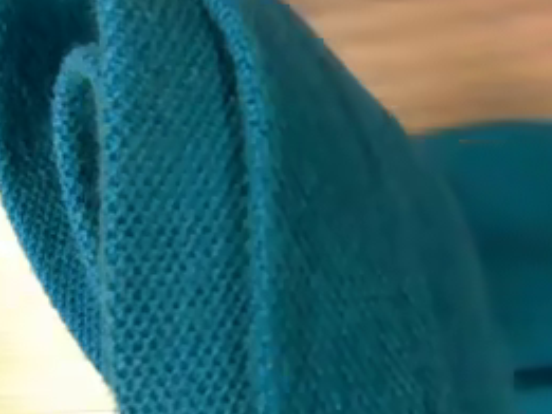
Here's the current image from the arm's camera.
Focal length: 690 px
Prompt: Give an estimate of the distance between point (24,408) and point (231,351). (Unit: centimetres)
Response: Approximately 23 cm

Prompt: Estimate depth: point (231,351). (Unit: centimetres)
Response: Approximately 7 cm

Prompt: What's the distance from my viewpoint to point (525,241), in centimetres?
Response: Approximately 23 cm

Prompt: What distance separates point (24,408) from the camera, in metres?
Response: Approximately 0.27 m

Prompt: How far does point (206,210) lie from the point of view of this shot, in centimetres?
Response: Approximately 7 cm

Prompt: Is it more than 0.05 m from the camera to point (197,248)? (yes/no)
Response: Yes

